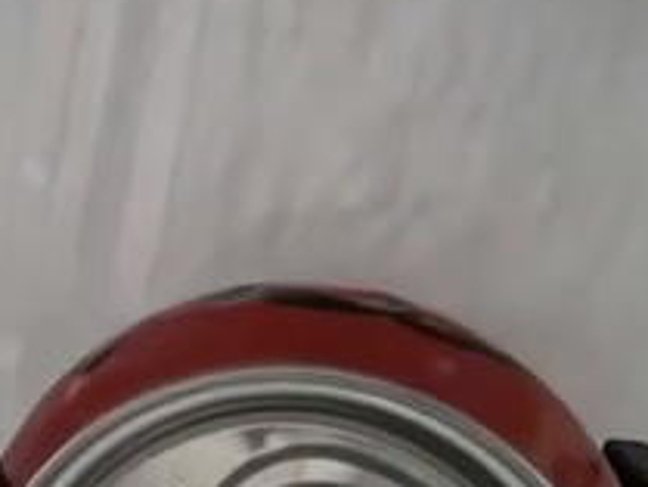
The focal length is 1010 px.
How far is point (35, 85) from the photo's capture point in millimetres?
197

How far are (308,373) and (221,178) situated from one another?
120mm

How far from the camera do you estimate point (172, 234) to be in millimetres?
197

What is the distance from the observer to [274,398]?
8.0 cm

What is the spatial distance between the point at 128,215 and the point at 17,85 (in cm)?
3.5

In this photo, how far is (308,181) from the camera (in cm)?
19.8

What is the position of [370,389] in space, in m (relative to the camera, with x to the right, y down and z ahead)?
(0.003, 0.012, 0.081)

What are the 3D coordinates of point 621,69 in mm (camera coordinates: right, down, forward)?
(53, -31, 200)

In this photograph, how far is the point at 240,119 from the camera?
198 millimetres

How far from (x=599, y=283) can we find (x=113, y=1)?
0.108 meters

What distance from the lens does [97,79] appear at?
0.197 m

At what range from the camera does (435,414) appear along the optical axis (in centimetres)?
8.1

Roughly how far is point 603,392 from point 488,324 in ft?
0.081

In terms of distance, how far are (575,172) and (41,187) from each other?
0.102 meters

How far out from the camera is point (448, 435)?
80 millimetres

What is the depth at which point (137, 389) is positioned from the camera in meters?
0.082

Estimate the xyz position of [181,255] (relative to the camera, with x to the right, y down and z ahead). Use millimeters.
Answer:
(-29, 3, 197)

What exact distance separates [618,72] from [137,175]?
92 millimetres
